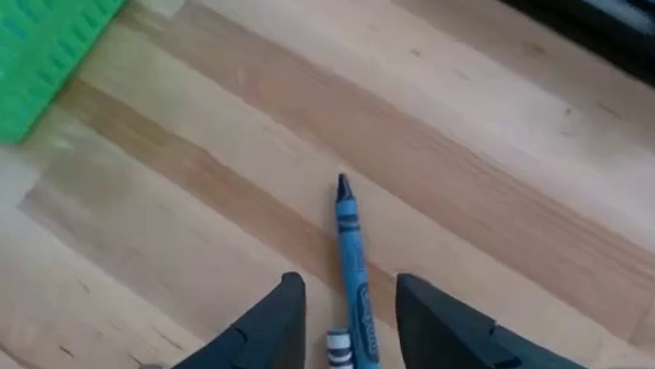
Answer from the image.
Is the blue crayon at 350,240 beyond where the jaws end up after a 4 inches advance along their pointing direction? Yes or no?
No
